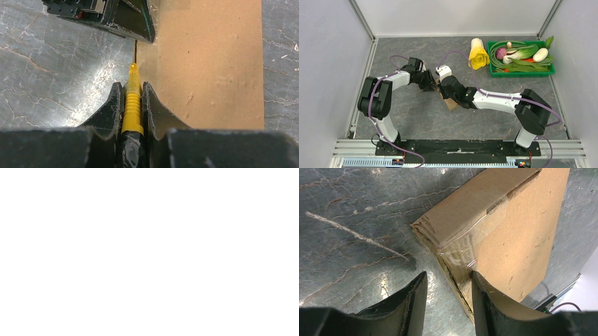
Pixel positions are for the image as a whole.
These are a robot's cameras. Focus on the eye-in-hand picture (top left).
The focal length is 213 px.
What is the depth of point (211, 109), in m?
0.212
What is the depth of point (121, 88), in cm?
13.3
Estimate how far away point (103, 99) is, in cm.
25.4
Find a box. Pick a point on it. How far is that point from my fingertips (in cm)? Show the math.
Where the fingertips would meet: pixel (133, 89), depth ≈ 14.9 cm
Box: pixel (209, 57), depth ≈ 21.8 cm
Forward = object depth − fingertip depth = 21.8 − 14.9 = 6.9 cm
Right of the fingertips ≈ 7.7 cm
Down from the fingertips ≈ -2.4 cm
Straight-line distance = √(forward² + right² + down²) = √(6.9² + 7.7² + (-2.4)²) = 10.6 cm
